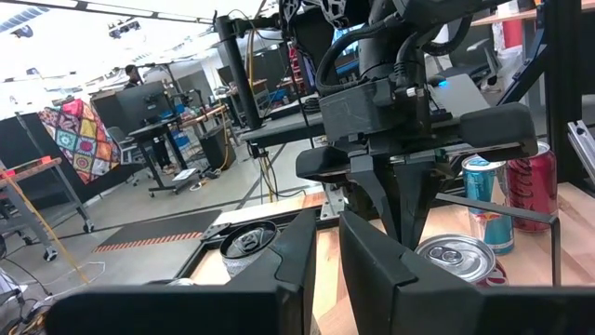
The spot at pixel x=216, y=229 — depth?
about 2.4 feet
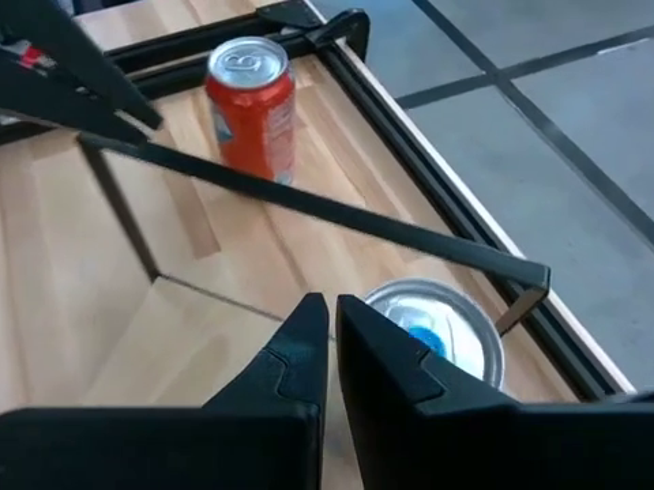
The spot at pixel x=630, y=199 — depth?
about 5.0 feet
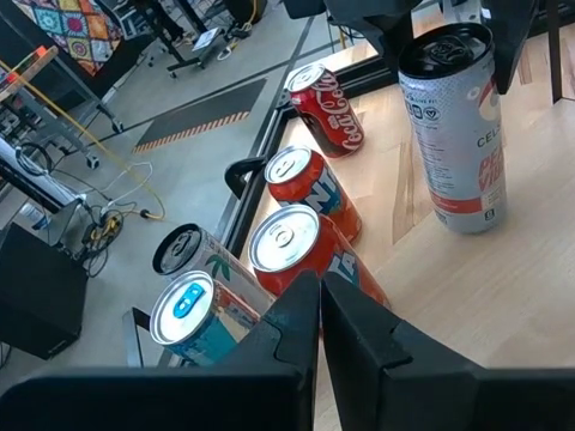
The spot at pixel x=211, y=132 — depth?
about 9.7 feet
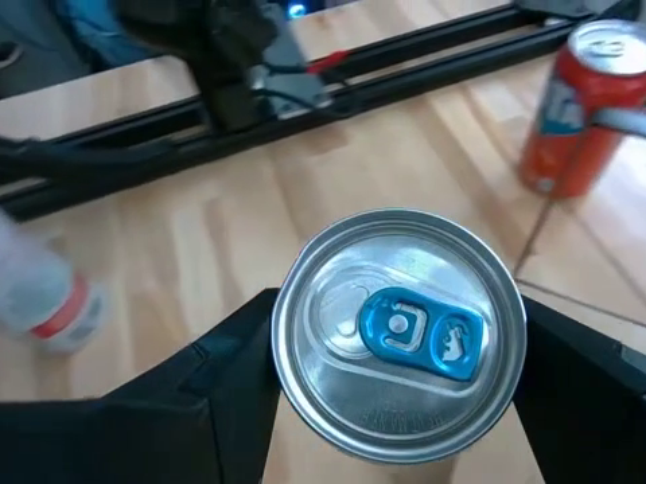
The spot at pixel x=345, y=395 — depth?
about 0.3 feet
